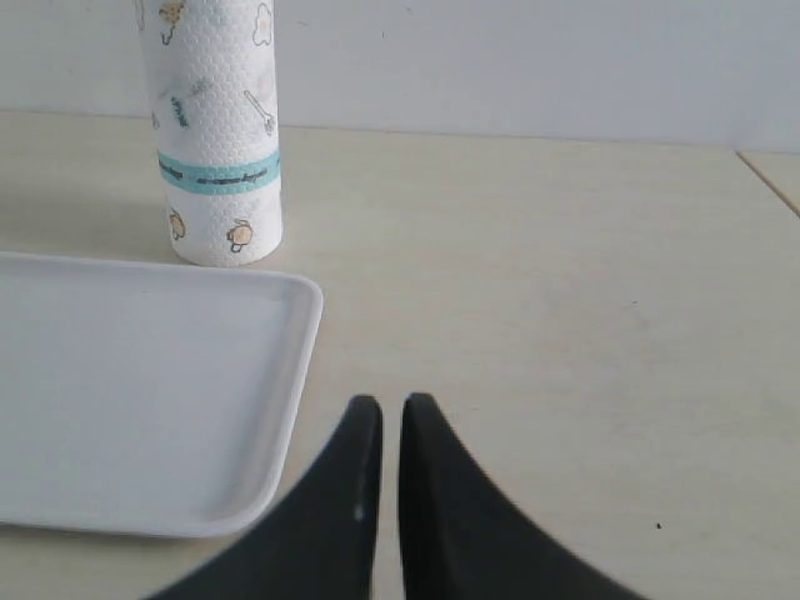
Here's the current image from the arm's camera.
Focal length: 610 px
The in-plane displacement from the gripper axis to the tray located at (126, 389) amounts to 15 cm left and 11 cm down.
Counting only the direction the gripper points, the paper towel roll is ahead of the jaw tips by 30 cm.
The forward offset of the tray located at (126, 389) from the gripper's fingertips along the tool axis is 20 cm.
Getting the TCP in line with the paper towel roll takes 11 cm left and 2 cm up.
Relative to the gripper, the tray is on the left.
